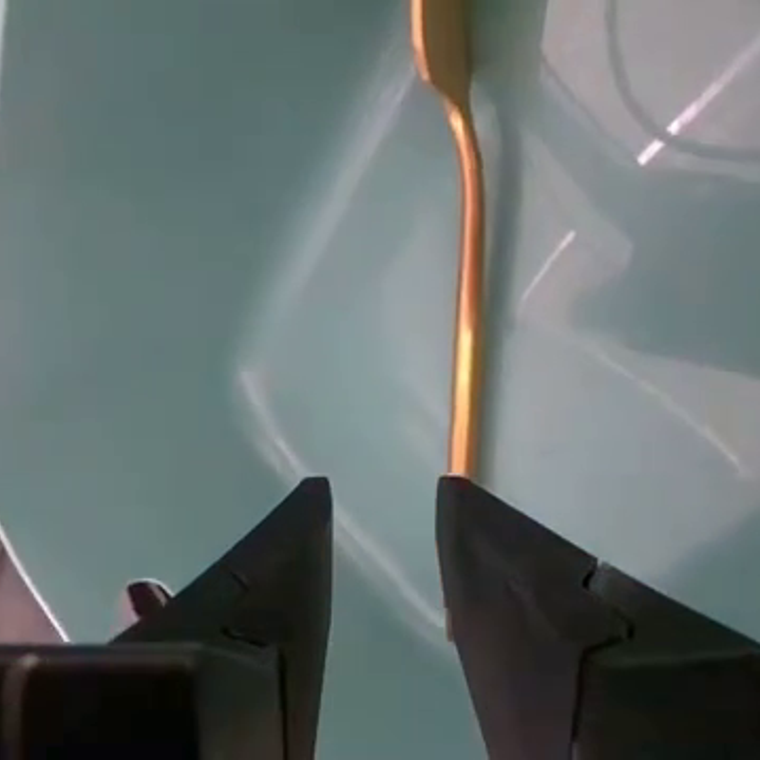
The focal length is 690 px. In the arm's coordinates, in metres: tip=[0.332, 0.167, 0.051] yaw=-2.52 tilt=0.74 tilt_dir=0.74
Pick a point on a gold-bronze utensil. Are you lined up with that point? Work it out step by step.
Gold-bronze utensil: pixel (461, 298)
Where the gripper would land if lowered straight down: (556, 387)
Error right in the image ≈ -0.023 m
Error up in the image ≈ 0.016 m
Image right, in the arm's axes = (cos(yaw), sin(yaw)) = (cos(-2.52), sin(-2.52)) = (-0.813, -0.582)
Image up, in the arm's axes = (-sin(yaw), cos(yaw)) = (0.582, -0.813)
Move = error right × image right + error up × image up = -0.023 × (-0.813, -0.582) + 0.016 × (0.582, -0.813) = (0.028, 0.000) m
New position = tip + move = (0.332, 0.167) + (0.028, 0.000) = (0.360, 0.167) m
Length of the move = √(0.028² + 0.000²) = 0.028 m
Lined up (within 0.02 m)? 0.028 ≥ 0.02, so no
